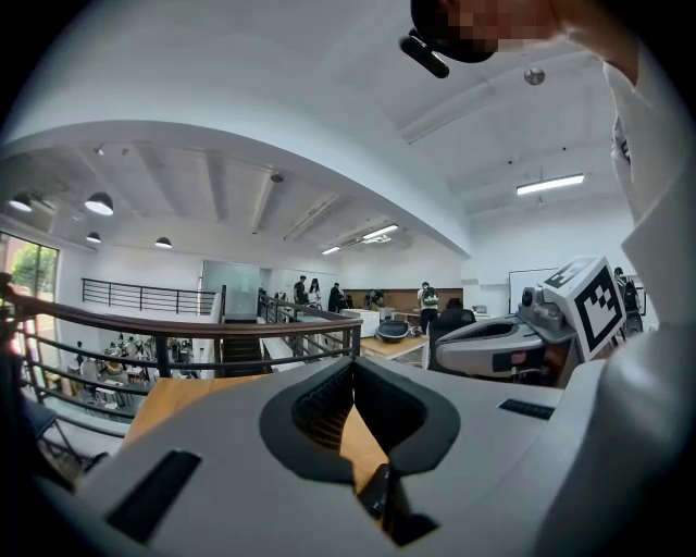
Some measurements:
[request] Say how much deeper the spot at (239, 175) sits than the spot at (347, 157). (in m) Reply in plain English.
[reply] Roughly 1.65 m farther from the camera.
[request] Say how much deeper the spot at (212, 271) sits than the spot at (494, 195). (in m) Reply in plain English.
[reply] Roughly 2.49 m farther from the camera.
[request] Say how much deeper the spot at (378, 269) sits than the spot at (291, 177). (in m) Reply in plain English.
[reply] Roughly 2.68 m farther from the camera.
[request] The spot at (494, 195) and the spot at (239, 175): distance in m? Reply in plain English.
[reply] About 5.50 m.
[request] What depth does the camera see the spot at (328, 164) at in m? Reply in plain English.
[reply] The spot at (328, 164) sits about 1.12 m away.
